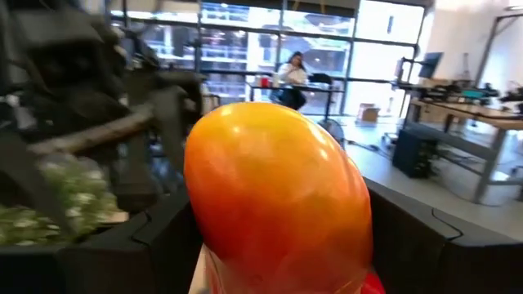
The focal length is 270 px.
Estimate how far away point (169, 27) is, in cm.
407.2
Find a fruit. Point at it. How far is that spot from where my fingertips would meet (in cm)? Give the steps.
Where the fingertips would meet: pixel (285, 190), depth ≈ 10.9 cm
Fruit: pixel (278, 196), depth ≈ 7.5 cm
Ahead = object depth - fingertip depth = 7.5 - 10.9 = -3.4 cm
Right of the fingertips ≈ -0.5 cm
Down from the fingertips ≈ -0.4 cm
Distance = √(ahead² + right² + down²) = √((-3.4)² + (-0.5)² + (-0.4)²) = 3.5 cm
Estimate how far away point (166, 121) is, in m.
0.212
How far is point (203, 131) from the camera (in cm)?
8.4
